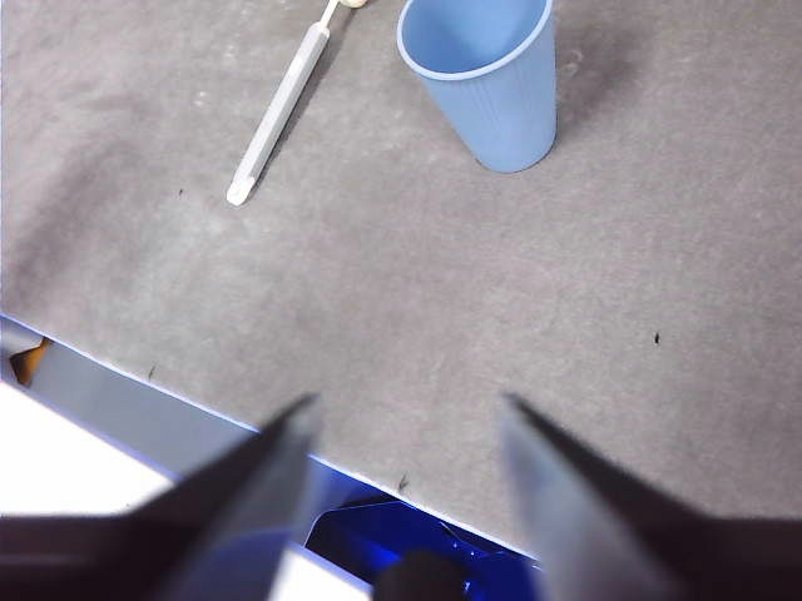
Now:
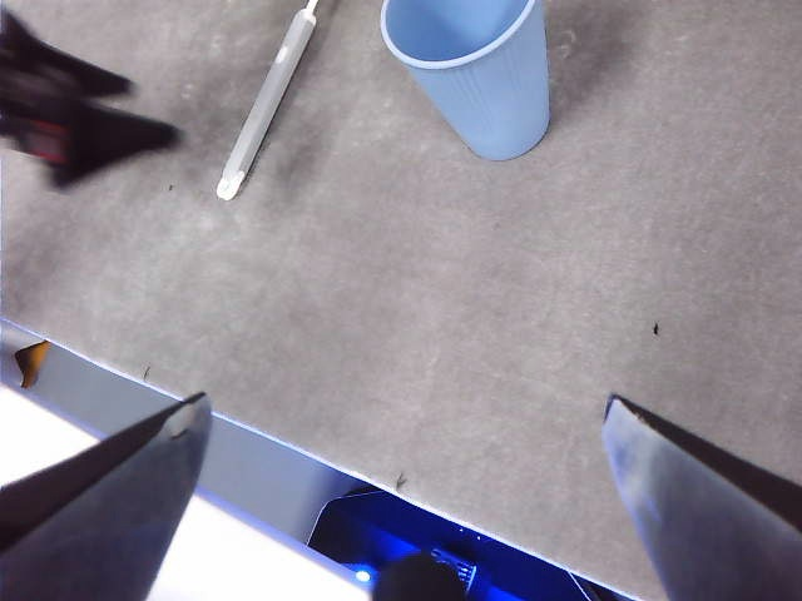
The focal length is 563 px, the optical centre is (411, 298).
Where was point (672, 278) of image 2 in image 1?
[673, 289]
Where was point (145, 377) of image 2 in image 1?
[150, 377]
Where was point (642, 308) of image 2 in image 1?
[643, 318]
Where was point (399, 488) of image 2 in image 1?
[401, 490]
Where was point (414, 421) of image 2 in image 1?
[417, 424]
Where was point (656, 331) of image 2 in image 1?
[656, 340]
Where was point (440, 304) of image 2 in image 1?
[445, 311]
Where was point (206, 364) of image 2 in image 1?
[211, 365]
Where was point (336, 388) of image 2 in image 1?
[341, 391]
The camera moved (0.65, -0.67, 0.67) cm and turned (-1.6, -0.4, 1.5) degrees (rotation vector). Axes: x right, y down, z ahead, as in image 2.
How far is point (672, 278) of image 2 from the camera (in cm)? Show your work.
In image 1: (673, 289)
Lens distortion: small
With the camera's turn undone = (673, 289) rotated by (1.6, 0.4, -1.5) degrees = (678, 266)
Disparity in y = 266 - 278 = -12 px
Pixels from centre = 266 - 298 = -32 px
Depth = (focal length · move down - pixels from centre · move ahead) / disparity = (563 · (-0.67) - (-32) · 0.67) / (-12) = (-377.21 - (-21.44)) / (-12) = -355.77 / (-12) = 29.6 cm
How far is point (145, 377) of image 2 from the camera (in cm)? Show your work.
In image 1: (150, 377)
Lens distortion: small
With the camera's turn undone = (150, 377) rotated by (1.6, 0.4, -1.5) degrees = (158, 367)
Disparity in x = 158 - 145 = 13 px
Pixels from centre = 158 - 411 = -253 px
Depth = (focal length · move right - pixels from centre · move ahead) / disparity = (563 · 0.65 - (-253) · 0.67) / 13 = (365.95 - (-169.51)) / 13 = 535.46 / 13 = 41.2 cm
